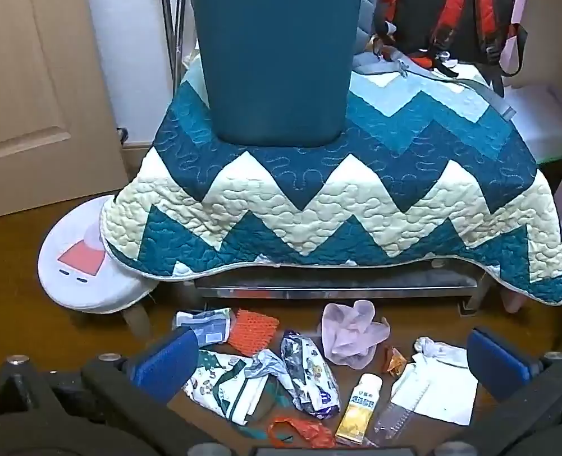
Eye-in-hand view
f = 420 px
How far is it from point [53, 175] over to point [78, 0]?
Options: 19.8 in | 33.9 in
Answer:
19.8 in
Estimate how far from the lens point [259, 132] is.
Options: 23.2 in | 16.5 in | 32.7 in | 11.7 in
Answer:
23.2 in
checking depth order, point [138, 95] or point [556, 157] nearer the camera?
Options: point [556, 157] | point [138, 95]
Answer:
point [556, 157]
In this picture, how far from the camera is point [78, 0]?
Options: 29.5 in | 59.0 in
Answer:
29.5 in
